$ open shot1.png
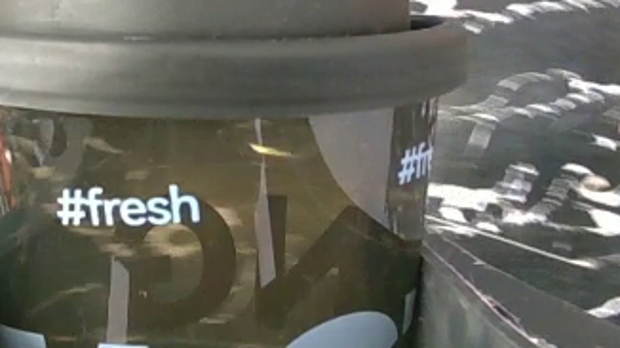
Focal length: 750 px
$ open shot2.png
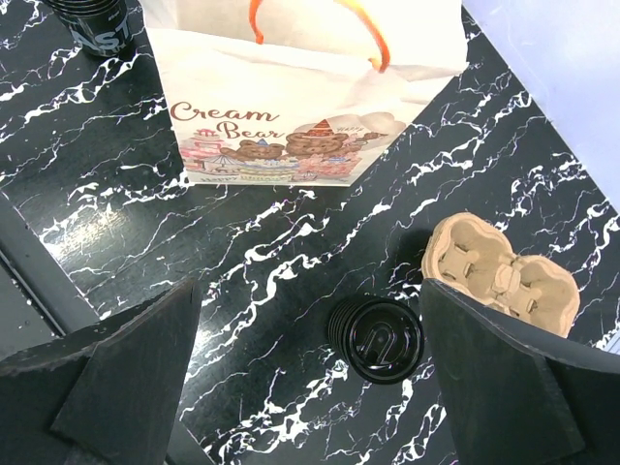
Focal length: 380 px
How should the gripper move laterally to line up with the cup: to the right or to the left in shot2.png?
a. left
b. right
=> a
